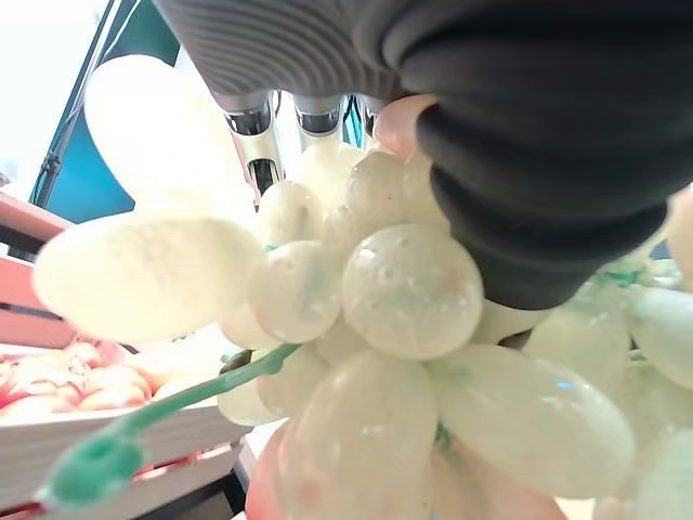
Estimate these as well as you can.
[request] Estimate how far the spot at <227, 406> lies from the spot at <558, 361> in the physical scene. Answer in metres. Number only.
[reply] 0.084
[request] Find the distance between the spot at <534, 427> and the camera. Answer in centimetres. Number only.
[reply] 6.8
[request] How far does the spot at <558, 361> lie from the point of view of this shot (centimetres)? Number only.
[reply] 7.4
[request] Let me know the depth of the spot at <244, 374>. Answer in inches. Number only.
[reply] 3.2
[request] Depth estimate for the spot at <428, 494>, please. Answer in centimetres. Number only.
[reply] 7.4
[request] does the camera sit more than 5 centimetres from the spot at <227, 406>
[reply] Yep
